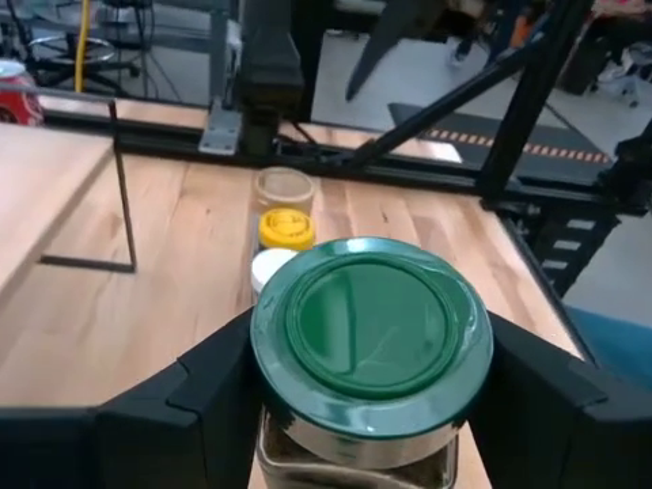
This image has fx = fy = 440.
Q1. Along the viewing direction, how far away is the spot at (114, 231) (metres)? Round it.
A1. About 0.48 m

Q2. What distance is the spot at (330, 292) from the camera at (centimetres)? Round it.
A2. About 8 cm

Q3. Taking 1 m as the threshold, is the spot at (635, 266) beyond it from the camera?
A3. Yep

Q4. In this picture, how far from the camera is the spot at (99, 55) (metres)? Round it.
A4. About 2.56 m

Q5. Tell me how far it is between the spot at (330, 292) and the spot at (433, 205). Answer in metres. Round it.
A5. About 0.60 m

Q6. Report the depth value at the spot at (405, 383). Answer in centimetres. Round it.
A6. About 7 cm

